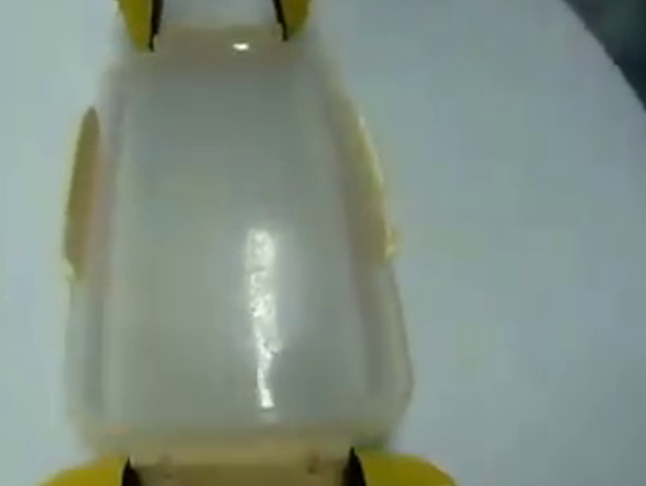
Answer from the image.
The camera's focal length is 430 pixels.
Is pixel x=555, y=183 nearer the camera than pixel x=7, y=304, or is it the reverse? Use a full sentence. -> Looking at pixel x=555, y=183 and pixel x=7, y=304, the camera sits closer to pixel x=7, y=304.
From where this photo was taken, how far away is pixel x=82, y=102? A rough figure will do. Use a full sentence. -> The camera's distance to pixel x=82, y=102 comes out to 17 centimeters.
How far away from the viewer does pixel x=163, y=88 sit? A rough figure will do. Use a full sentence. -> Pixel x=163, y=88 lies at roughly 18 centimeters from the camera.
